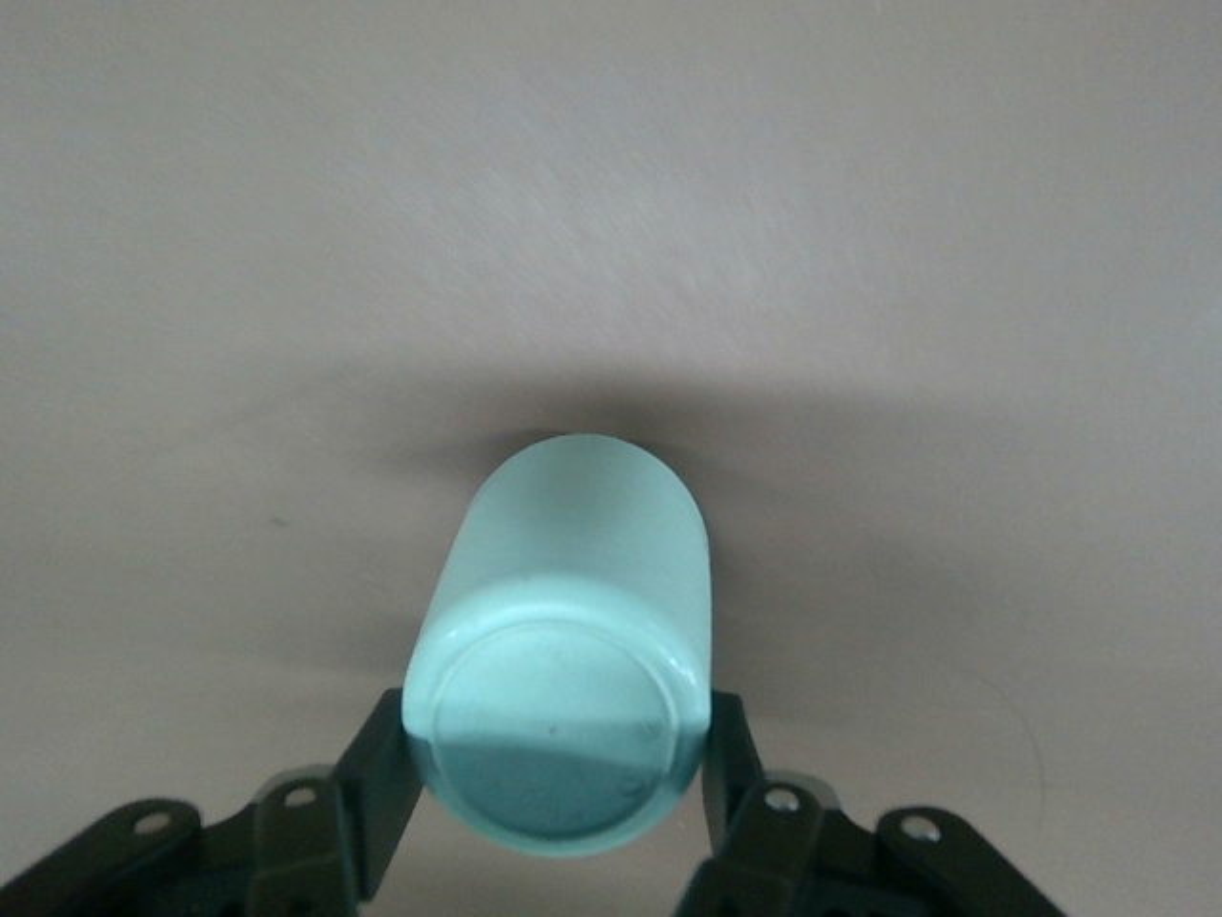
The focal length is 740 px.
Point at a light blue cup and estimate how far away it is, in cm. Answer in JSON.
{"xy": [558, 682], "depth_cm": 12.6}
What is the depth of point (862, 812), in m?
0.233
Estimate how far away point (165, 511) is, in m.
0.220
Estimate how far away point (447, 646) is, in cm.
12.7
